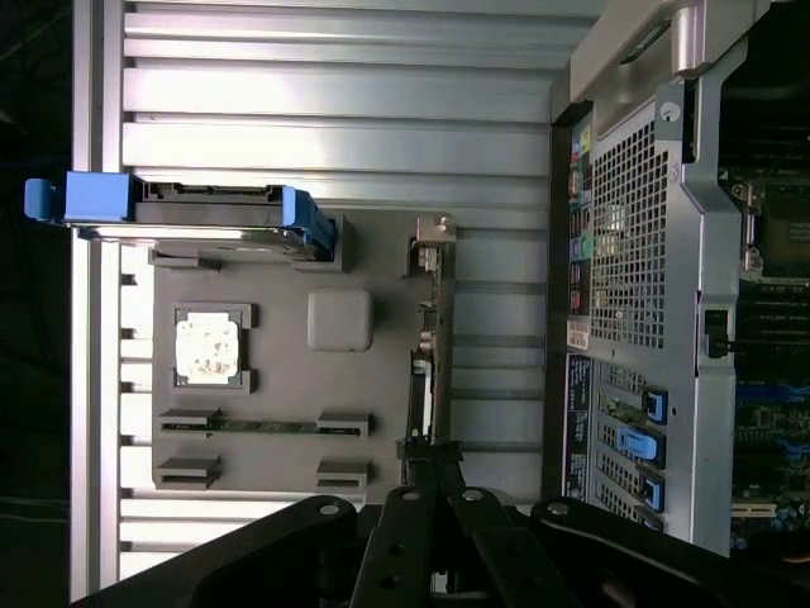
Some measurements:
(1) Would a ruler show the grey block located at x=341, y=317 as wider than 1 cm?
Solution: yes
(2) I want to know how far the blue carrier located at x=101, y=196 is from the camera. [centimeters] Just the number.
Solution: 20.8
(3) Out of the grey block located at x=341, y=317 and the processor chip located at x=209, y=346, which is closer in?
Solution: grey block
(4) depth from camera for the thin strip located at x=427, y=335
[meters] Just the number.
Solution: 0.297
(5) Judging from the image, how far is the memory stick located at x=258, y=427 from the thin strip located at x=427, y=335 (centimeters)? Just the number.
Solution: 14.3
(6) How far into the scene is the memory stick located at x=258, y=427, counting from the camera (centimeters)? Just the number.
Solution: 34.8
